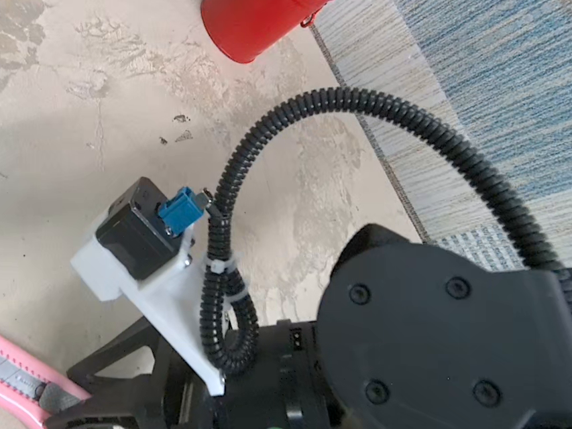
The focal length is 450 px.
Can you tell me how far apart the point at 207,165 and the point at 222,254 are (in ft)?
0.82

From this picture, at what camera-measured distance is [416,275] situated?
0.542 feet

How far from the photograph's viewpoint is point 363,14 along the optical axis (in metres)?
0.72

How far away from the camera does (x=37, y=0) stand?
1.049 ft

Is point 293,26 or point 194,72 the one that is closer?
point 194,72

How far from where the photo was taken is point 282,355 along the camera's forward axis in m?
0.22

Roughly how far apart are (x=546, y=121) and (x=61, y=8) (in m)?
0.61

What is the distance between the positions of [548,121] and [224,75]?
423 millimetres

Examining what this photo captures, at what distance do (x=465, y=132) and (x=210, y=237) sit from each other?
0.61 meters

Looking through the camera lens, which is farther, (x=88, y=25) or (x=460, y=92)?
(x=460, y=92)

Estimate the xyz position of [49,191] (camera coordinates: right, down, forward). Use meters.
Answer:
(-0.167, -0.015, 0.289)

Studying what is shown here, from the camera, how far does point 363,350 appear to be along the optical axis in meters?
0.16

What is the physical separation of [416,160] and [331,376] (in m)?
0.63

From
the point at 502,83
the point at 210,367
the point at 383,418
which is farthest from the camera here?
the point at 502,83

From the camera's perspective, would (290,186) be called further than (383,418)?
Yes

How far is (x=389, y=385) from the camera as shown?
0.15m

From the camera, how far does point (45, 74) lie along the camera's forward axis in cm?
30.8

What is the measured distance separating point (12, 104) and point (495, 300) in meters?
0.30

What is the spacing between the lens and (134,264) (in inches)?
7.51

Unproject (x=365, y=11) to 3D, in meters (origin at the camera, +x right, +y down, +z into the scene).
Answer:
(0.111, -0.289, 0.723)

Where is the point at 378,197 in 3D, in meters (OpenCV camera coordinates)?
(0.115, -0.025, 0.677)

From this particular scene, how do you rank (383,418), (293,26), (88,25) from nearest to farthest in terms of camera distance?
(383,418) < (88,25) < (293,26)

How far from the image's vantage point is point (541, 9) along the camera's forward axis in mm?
643
